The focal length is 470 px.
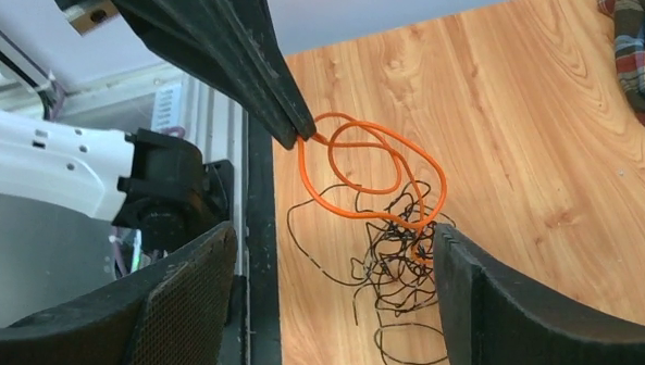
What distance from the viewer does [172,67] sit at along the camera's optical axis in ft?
2.291

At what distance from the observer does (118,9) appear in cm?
17.1

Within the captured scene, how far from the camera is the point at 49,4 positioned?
2.013 ft

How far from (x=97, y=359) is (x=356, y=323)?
0.386m

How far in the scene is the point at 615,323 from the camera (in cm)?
7.0

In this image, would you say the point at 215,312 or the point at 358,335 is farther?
the point at 358,335

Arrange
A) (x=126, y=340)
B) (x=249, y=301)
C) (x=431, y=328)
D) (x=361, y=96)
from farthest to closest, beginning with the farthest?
(x=361, y=96) > (x=249, y=301) > (x=431, y=328) > (x=126, y=340)

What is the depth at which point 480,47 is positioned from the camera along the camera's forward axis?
0.571 m

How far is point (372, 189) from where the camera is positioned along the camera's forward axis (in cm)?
50.5

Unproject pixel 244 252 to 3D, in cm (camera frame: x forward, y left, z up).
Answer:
(51.8, 8.4, -7.6)

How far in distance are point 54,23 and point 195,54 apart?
0.581m

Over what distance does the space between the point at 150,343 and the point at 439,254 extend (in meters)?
0.083

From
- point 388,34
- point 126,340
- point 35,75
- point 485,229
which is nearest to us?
point 126,340

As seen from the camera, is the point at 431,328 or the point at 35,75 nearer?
the point at 431,328

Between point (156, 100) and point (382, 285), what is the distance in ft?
1.383

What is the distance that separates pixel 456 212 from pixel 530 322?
410 millimetres

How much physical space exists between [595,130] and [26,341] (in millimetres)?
530

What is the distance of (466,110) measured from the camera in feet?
1.730

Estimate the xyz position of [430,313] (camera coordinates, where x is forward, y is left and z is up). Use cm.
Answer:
(42.3, -9.9, -11.9)

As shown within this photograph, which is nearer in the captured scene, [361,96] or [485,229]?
[485,229]

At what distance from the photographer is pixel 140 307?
3.36 inches

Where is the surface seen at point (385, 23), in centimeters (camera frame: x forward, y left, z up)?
(67.6, -9.4, 23.4)

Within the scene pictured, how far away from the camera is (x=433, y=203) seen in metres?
0.477
